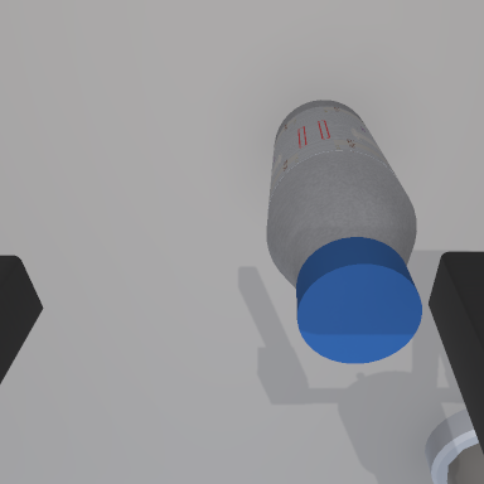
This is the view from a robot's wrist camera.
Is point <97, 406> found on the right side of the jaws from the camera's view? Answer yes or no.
No

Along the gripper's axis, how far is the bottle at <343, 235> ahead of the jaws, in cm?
2.0

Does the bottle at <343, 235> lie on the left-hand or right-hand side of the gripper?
right

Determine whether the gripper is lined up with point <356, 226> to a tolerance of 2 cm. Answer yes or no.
No

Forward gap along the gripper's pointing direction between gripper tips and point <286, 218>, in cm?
3.6

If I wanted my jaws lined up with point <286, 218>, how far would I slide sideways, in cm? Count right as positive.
+1.2

